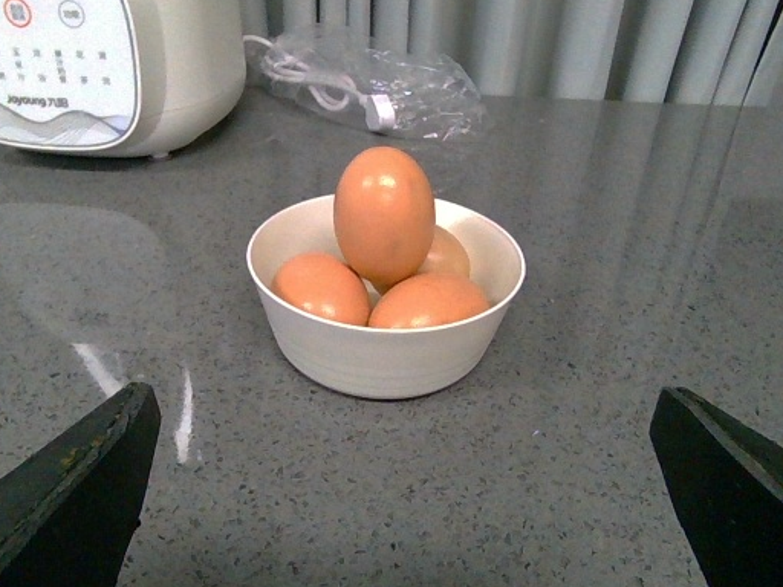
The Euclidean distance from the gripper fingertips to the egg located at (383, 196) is 6 inches.
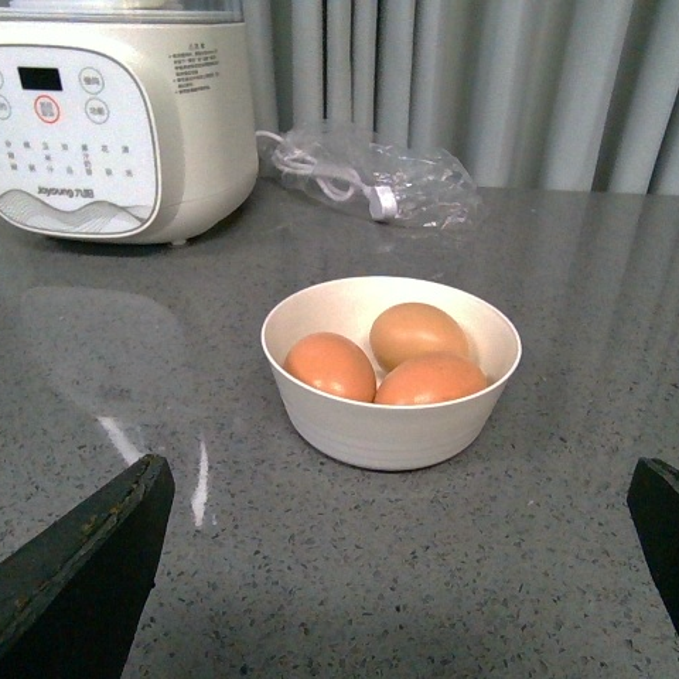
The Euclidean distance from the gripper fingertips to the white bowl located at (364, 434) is 5 inches.
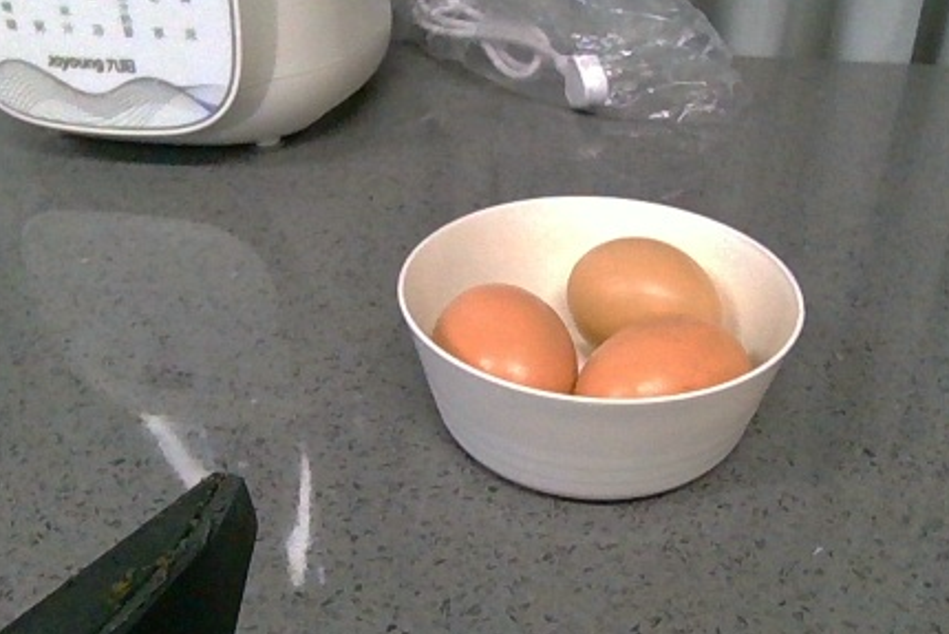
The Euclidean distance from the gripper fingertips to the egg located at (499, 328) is 6 inches.
